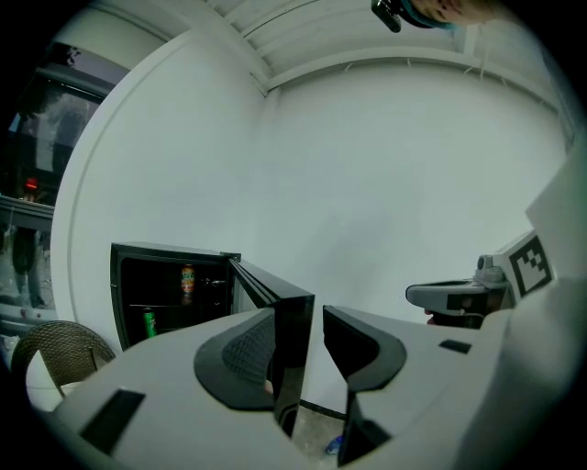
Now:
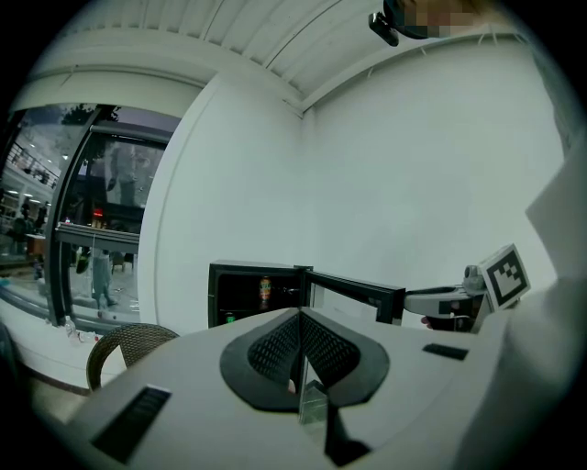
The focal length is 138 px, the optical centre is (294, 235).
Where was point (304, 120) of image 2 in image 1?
[268, 100]
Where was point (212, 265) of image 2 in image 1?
[114, 246]
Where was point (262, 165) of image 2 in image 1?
[208, 136]
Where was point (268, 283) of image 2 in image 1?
[190, 272]
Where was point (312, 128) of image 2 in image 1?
[273, 110]
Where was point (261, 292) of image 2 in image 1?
[183, 283]
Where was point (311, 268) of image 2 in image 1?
[238, 256]
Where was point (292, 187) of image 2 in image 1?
[238, 166]
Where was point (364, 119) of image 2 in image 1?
[328, 109]
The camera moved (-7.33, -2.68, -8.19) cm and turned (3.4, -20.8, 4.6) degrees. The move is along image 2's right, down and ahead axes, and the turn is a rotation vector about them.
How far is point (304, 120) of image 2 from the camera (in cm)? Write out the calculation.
In image 1: (268, 100)
Lens distortion: too large to triangulate
Depth ≈ 126.0 cm
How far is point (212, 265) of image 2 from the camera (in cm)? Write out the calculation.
In image 1: (114, 246)
Lens distortion: too large to triangulate
Depth ≈ 41.9 cm
